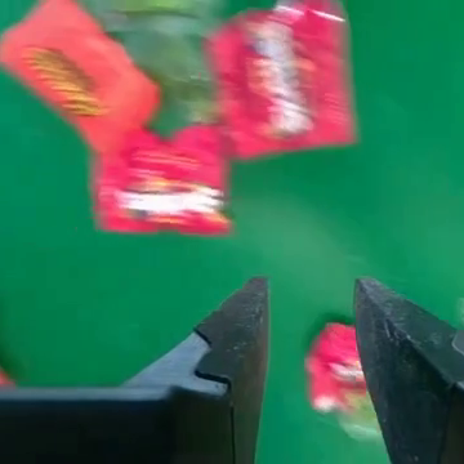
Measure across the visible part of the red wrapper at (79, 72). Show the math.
Physical span ≈ 5.1 cm
Edges: (50, 105), (110, 39)
Span in pixels = √((110 - 50)² + (105 - 39)²) = 89 px
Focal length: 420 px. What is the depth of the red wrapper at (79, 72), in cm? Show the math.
Distance from the camera = focal length · physical span / span in pixels = 420 · 5.1 / 89 = 24.1 cm
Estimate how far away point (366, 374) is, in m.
0.095
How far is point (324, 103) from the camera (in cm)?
24.3
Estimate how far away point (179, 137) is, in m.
0.249
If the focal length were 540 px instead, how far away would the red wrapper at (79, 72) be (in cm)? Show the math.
Distance from the camera = focal length · physical span / span in pixels = 540 · 5.1 / 89 = 30.9 cm
